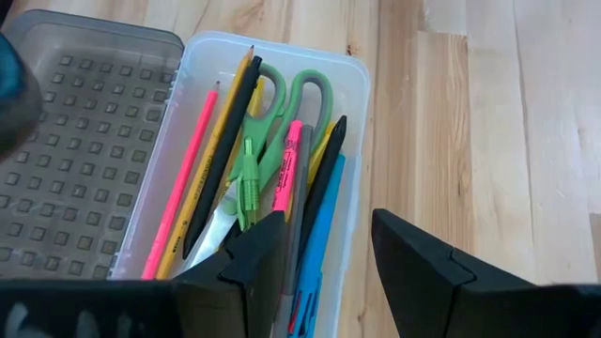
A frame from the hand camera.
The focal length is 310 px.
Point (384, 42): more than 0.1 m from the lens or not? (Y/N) Y
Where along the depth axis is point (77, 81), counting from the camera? 0.243 m
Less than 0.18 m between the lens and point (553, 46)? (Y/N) N
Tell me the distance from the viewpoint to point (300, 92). 0.222 m
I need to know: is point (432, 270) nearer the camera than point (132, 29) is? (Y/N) Y
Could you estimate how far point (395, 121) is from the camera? 0.243 m
